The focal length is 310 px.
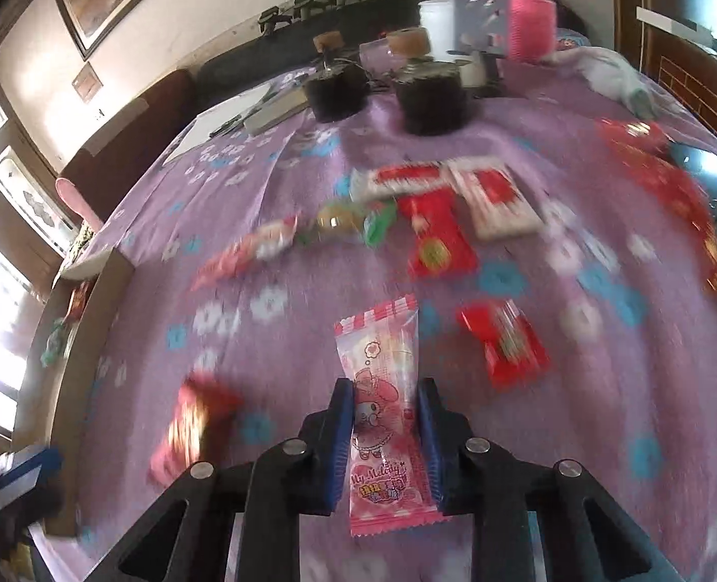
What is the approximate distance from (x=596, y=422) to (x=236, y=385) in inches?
7.01

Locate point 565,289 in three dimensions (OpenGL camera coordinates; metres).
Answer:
(0.100, 0.002, -0.128)

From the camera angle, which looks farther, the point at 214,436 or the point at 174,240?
the point at 174,240

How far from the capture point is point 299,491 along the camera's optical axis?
6.5cm

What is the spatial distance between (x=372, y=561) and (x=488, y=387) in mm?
90

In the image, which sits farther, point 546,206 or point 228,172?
point 228,172

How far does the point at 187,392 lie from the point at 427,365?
124mm

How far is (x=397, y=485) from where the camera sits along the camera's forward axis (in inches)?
3.85

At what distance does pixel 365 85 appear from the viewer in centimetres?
29.9

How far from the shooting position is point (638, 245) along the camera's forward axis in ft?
0.405

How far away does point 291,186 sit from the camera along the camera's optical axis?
241mm

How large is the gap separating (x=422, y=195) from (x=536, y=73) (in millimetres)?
277

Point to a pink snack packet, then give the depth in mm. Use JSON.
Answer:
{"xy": [382, 415], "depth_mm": 112}

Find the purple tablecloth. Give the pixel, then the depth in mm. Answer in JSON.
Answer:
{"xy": [298, 354], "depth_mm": 158}

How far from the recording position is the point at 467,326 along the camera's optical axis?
4.89 inches

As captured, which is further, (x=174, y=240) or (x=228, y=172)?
(x=228, y=172)

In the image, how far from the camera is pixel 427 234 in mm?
155

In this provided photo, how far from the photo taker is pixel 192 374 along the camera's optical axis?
173 mm

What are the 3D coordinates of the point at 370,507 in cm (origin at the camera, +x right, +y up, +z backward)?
(0.3, -7.9, -9.4)
